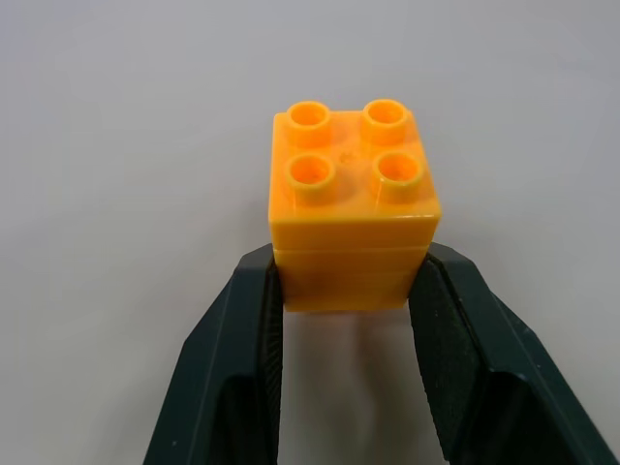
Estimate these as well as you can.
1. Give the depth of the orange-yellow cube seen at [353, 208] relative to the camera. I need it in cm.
7.2 cm
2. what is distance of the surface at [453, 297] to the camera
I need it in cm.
6.8 cm
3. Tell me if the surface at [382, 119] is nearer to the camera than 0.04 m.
no
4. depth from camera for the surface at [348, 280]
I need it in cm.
8.5 cm
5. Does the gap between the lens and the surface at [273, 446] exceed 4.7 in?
no
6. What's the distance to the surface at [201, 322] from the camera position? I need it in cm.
6.7 cm
